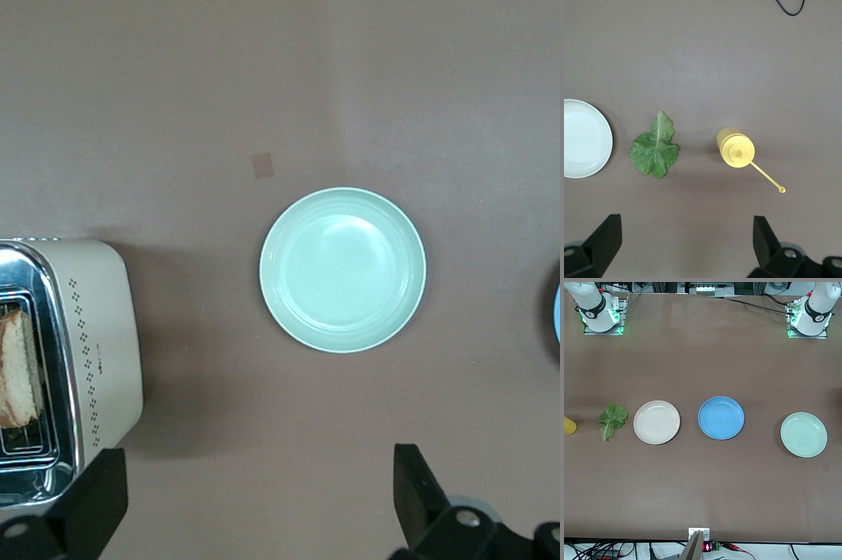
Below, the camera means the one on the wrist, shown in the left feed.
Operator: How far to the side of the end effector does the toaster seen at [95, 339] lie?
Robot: 18.9 cm to the left, roughly.
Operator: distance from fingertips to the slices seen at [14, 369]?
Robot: 30.6 cm from the fingertips.
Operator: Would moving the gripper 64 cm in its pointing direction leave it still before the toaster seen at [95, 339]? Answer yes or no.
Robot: No
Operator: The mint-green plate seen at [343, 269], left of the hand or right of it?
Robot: I'd say right.
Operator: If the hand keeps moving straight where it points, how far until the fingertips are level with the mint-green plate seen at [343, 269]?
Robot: Roughly 40.1 cm ahead of the tips.
